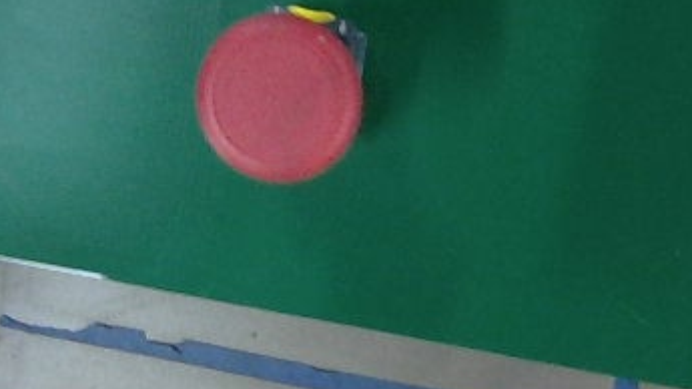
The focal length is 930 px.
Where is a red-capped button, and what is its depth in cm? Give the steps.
Pixel: (279, 85)
Opposite edges: (200, 72), (358, 124)
Size in pixels = √((358 - 200)² + (124 - 72)²) = 166 px
Physical size ≈ 3.7 cm
Distance from the camera = focal length · physical size / size in pixels = 930 · 3.7 / 166 = 20.7 cm
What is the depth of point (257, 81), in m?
0.206
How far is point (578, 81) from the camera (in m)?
0.280
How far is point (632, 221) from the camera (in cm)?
28.4
